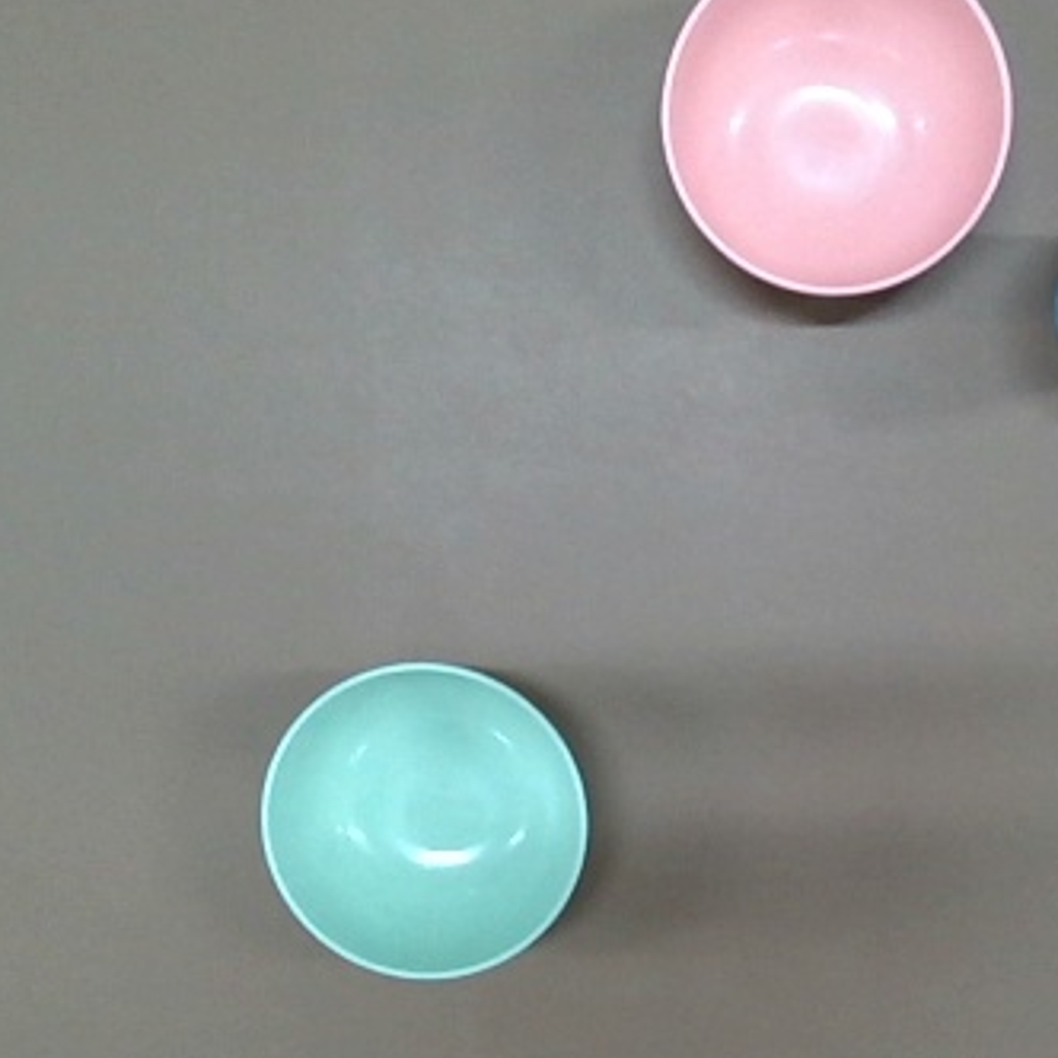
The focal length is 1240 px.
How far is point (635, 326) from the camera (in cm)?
53.7
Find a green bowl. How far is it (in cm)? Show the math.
Pixel: (425, 798)
Edge pixels: (262, 820), (587, 820)
Span in the image = 587 - 262 = 325 px
Physical span ≈ 13.9 cm
Distance from the camera = focal length * physical span / span in the image = 1240 * 13.9 / 325 = 53.0 cm
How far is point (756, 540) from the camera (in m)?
0.549
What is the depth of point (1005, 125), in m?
0.479
